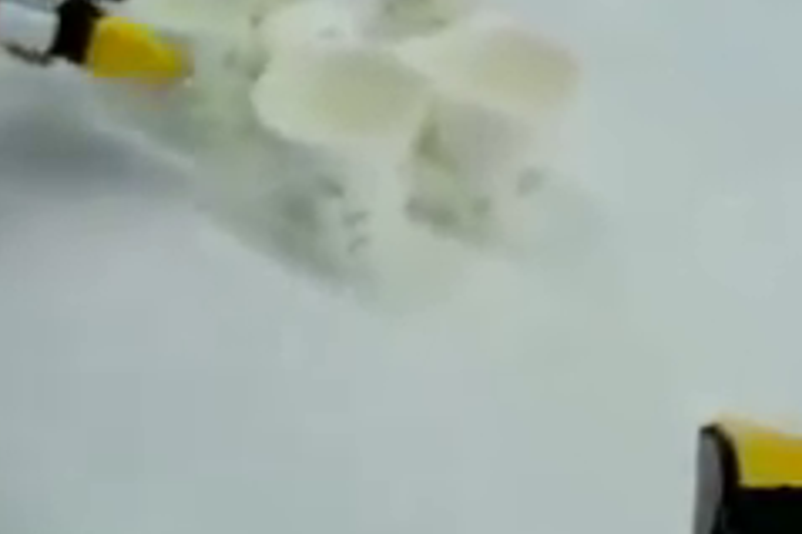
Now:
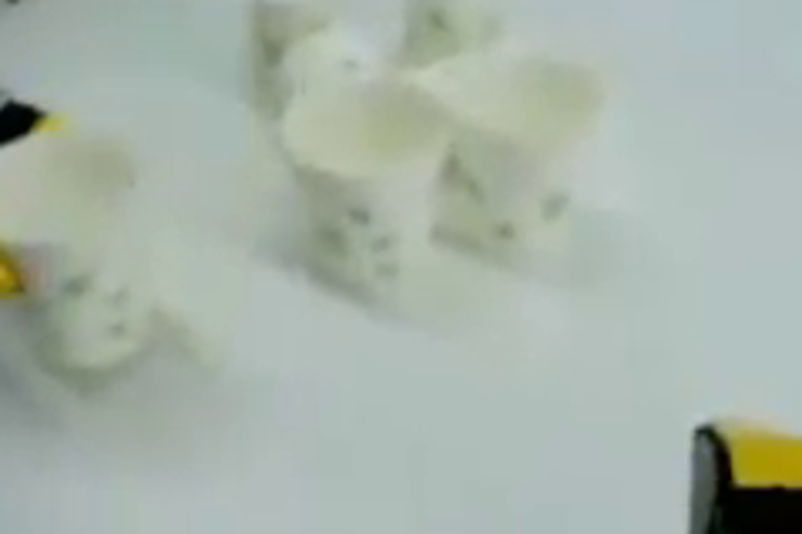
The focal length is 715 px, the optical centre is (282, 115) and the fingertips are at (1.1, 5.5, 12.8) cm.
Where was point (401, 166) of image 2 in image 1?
[375, 138]
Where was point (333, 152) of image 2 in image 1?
[308, 123]
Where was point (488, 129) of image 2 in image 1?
[465, 102]
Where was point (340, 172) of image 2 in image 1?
[314, 144]
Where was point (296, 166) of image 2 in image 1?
[270, 136]
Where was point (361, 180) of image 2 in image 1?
[335, 152]
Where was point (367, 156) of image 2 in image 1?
[342, 127]
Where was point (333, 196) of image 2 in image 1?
[307, 168]
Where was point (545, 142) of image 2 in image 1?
[522, 118]
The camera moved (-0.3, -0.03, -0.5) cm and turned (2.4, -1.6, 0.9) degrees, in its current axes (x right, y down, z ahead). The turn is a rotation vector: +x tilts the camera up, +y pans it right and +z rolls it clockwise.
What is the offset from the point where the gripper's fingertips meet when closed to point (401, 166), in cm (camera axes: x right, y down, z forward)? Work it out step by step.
Match in image 1: (375, 138)
Lens distortion: small
Corrected for the turn = (375, 138) rotated by (-2.4, 1.6, -0.9) degrees = (396, 167)
Shift in x = 396 − 401 = -5 px, too small to triangulate
Estimated depth ≈ 28.7 cm
Right of the camera = (x − centre x) × depth ÷ focal length = (401 − 282) × 28.7 ÷ 715 = 4.8 cm
Down from the camera = (y − centre y) × depth ÷ focal length = (166 − 115) × 28.7 ÷ 715 = 2.0 cm
Offset = (right, down, depth) − fingertips = (4.8, 2.0, 28.7) − (1.1, 5.5, 12.8) = (3.7, -3.5, 15.9) cm
Between the fingers? no
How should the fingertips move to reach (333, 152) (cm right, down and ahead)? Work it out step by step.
Match in image 1: (308, 123)
Lens distortion: small
Corrected for the turn = (308, 123) rotated by (-2.4, 1.6, -0.9) degrees = (328, 152)
Shift in x = 328 − 333 = -5 px, too small to triangulate
Estimated depth ≈ 29.3 cm
Right of the camera = (x − centre x) × depth ÷ focal length = (333 − 282) × 29.3 ÷ 715 = 2.1 cm
Down from the camera = (y − centre y) × depth ÷ focal length = (152 − 115) × 29.3 ÷ 715 = 1.5 cm
Offset = (right, down, depth) − fingertips = (2.1, 1.5, 29.3) − (1.1, 5.5, 12.8) = (1.0, -4.0, 16.5) cm
Between the fingers? no
